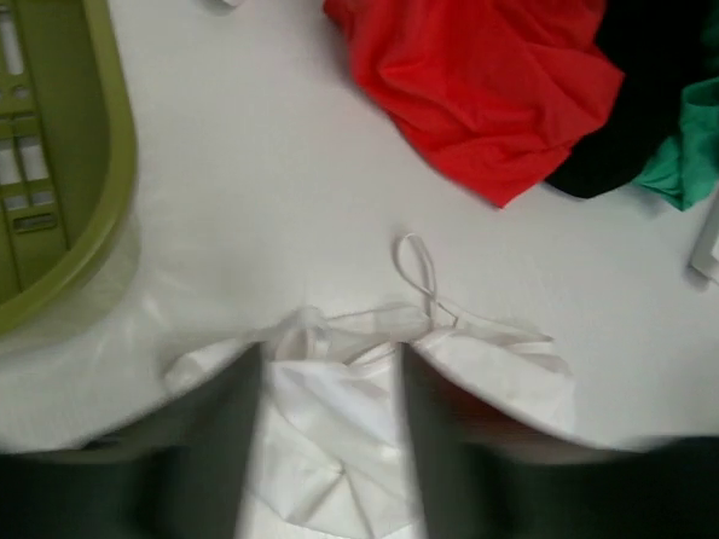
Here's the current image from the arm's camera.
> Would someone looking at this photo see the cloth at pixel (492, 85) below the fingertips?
Nope
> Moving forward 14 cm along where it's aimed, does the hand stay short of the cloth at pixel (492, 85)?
Yep
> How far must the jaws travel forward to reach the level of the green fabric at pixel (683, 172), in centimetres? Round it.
25 cm
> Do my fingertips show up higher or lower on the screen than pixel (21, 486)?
Higher
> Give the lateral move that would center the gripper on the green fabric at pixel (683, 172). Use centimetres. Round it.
30 cm right
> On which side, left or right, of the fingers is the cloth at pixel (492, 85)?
Right
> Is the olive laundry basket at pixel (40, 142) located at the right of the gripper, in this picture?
Nope
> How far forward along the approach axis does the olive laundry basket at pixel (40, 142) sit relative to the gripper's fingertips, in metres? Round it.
0.19 m
